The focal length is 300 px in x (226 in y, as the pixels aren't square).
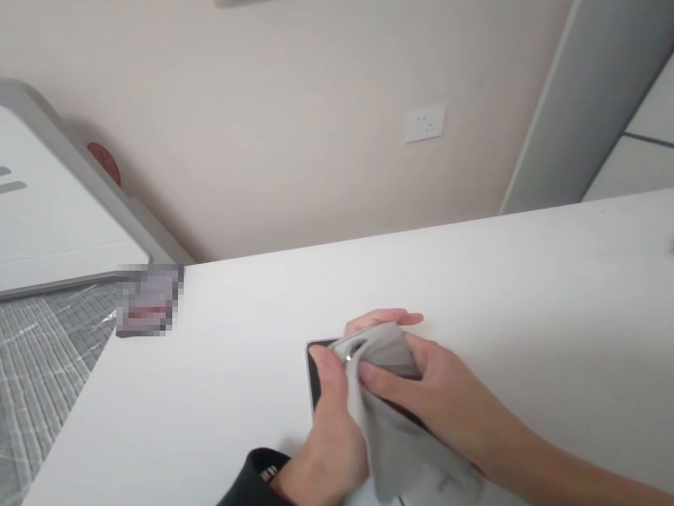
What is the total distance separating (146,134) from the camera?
2.410ft

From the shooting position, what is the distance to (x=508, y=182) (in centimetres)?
92.9

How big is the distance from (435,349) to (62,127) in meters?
0.741

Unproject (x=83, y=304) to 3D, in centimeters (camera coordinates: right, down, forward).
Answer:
(-66.4, 18.3, 69.5)

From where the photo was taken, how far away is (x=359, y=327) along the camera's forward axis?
243 mm

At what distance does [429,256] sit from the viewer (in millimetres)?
440

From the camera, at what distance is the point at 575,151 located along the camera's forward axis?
2.474 feet

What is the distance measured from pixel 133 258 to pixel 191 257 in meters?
0.183

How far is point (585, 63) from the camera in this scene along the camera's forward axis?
647 mm

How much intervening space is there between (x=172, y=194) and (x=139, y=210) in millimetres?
167

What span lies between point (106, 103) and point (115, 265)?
571 mm

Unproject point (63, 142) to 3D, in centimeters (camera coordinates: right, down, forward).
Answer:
(-51.4, -27.8, 47.8)

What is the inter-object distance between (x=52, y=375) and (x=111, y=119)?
2.698 ft

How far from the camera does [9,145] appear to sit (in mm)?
449

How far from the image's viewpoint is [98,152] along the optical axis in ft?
1.973

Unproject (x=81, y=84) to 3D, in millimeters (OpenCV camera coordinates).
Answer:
(-659, -582, 658)

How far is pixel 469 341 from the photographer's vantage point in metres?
0.355

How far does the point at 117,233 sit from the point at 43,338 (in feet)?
1.226
